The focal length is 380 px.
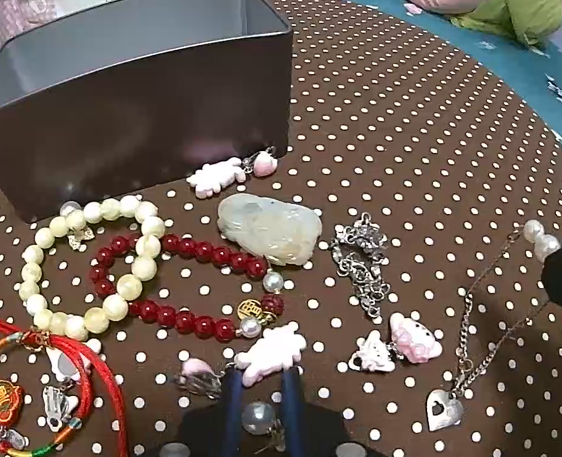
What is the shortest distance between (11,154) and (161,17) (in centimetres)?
11.7

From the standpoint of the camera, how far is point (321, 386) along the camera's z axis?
12.2 centimetres

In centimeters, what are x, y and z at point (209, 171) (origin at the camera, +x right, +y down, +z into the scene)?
(-3.2, -2.6, 16.9)

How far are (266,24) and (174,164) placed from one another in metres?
0.08

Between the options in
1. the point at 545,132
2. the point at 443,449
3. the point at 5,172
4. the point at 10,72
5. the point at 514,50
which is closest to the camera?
the point at 443,449

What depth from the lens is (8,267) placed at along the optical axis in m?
0.15

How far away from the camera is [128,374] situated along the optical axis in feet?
0.40

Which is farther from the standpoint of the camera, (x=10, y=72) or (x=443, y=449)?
(x=10, y=72)

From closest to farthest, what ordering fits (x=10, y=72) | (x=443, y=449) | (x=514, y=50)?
(x=443, y=449) < (x=10, y=72) < (x=514, y=50)

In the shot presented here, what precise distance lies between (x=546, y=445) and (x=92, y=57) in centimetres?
30.4

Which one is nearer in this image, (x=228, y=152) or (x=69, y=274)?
(x=69, y=274)

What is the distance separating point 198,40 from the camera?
20.9 centimetres

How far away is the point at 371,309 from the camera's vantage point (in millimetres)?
138

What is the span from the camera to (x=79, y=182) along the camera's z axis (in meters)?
0.16

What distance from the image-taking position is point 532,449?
0.347ft

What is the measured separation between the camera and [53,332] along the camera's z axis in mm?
120

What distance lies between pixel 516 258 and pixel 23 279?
0.766ft

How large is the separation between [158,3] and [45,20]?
1147mm

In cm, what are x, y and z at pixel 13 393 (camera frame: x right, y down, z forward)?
(-10.2, 5.9, 10.7)

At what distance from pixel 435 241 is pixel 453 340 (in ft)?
0.15

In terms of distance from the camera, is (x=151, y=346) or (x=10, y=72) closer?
(x=151, y=346)

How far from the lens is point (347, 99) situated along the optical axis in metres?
0.22

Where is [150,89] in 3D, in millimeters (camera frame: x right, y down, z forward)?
(-49, -56, 135)
